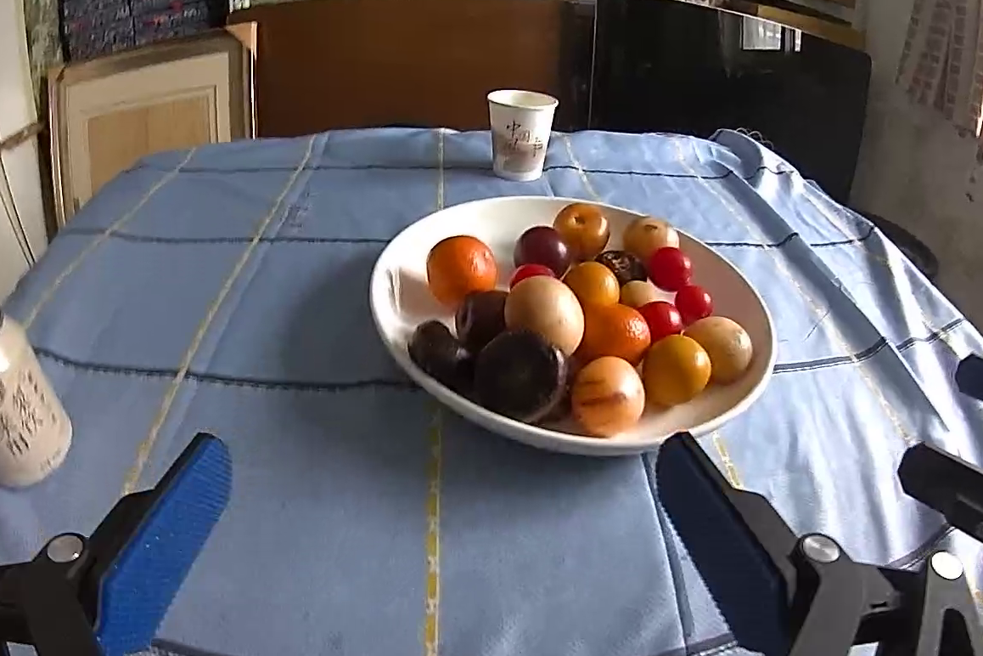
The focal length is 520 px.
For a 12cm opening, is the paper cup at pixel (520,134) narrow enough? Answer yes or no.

yes

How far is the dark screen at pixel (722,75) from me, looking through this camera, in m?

1.163m

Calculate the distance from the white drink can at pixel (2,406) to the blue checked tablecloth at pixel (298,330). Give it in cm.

19.2cm

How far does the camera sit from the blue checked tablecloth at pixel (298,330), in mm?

329mm

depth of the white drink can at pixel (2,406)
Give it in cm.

18.4cm

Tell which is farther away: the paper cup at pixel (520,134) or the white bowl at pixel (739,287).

the paper cup

